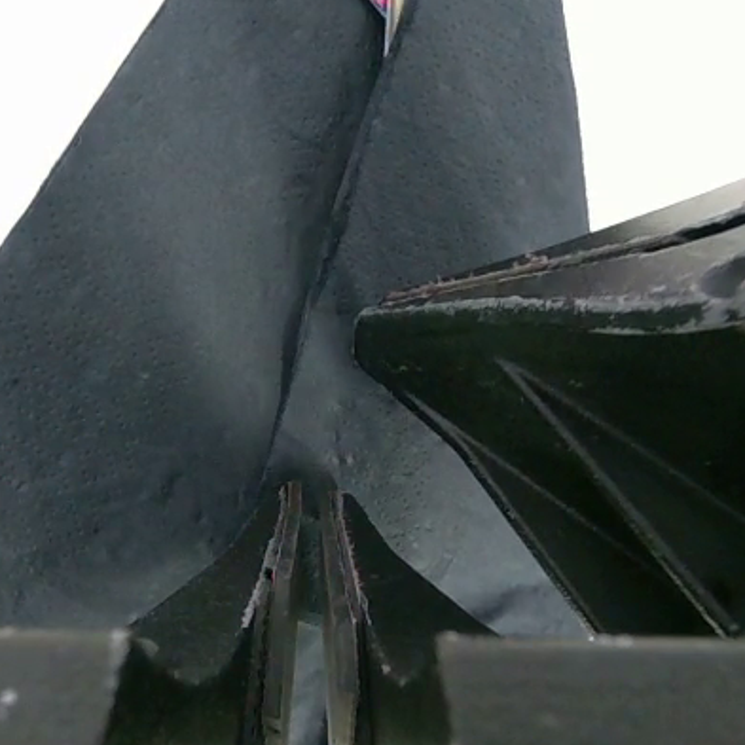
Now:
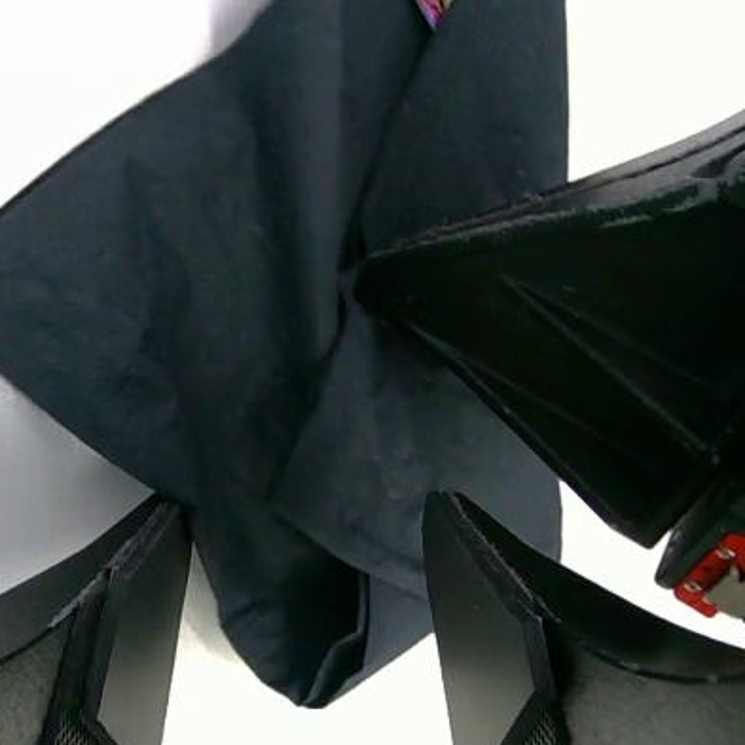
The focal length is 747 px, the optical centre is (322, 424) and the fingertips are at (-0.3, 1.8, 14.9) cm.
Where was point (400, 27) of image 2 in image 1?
[343, 16]
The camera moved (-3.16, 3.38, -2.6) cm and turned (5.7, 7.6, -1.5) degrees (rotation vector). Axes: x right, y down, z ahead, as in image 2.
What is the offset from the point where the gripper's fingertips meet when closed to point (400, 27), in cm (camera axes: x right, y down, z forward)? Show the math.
In image 1: (343, 16)
Lens distortion: small
Corrected for the turn = (343, 16) rotated by (-5.7, -7.6, 1.5) degrees = (254, 106)
Disparity in x = 254 - 400 = -146 px
Pixels from centre = 254 - 322 = -68 px
Depth = (focal length × move right - pixels from centre × move ahead) / disparity = (747 × (-3.16) - (-68) × (-2.6)) / (-146) = (-2360.52 - 176.8) / (-146) = -2537.32 / (-146) = 17.4 cm
Right of the camera ≈ 1.9 cm
Down from the camera ≈ -9.4 cm
Offset = (right, down, depth) - fingertips = (1.9, -9.4, 17.4) - (-0.3, 1.8, 14.9) = (2.2, -11.2, 2.5) cm
Between the fingers? no
